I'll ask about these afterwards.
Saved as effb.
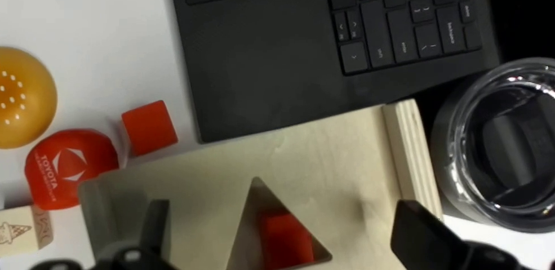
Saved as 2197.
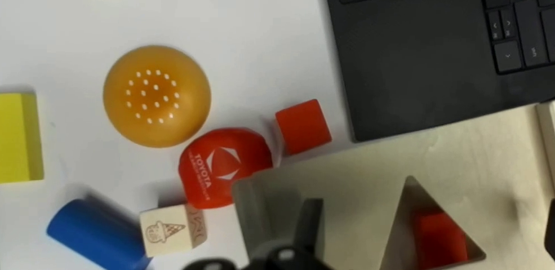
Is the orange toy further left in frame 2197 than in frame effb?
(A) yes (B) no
B
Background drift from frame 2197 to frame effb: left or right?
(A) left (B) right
A
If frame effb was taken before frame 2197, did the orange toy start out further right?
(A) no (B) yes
A
